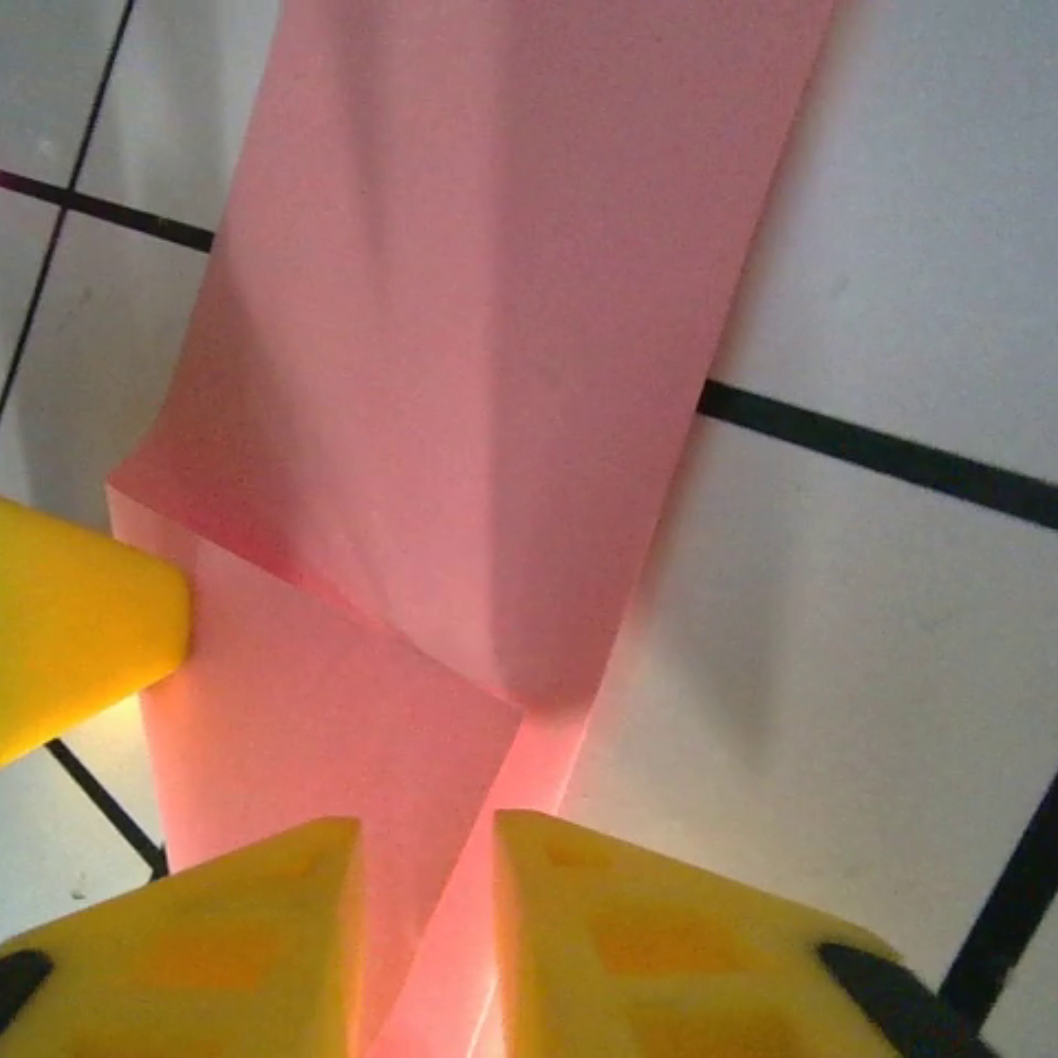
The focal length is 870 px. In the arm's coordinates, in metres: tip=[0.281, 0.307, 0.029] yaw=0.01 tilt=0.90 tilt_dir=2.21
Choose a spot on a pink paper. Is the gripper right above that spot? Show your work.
Pink paper: pixel (408, 452)
Going straight down, the gripper lands at: (510, 841)
Offset right in the picture ≈ -0.012 m
Offset up in the picture ≈ 0.052 m
Picture right, in the arm's axes = (cos(yaw), sin(yaw)) = (cos(0.01), sin(0.01)) = (1.000, 0.010)
Picture up, in the arm's axes = (-sin(yaw), cos(yaw)) = (-0.010, 1.000)
Move = offset right × picture right + offset up × picture up = -0.012 × (1.000, 0.010) + 0.052 × (-0.010, 1.000) = (-0.013, 0.052) m
Target = tip + move = (0.281, 0.307) + (-0.013, 0.052) = (0.268, 0.359) m
Length of the move = √((-0.013)² + 0.052²) = 0.054 m
Lined up (within 0.02 m)? 0.054 ≥ 0.02, so no
